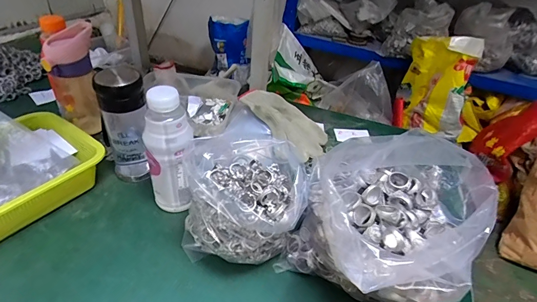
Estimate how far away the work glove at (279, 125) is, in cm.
68.7
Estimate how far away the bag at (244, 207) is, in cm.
44.5
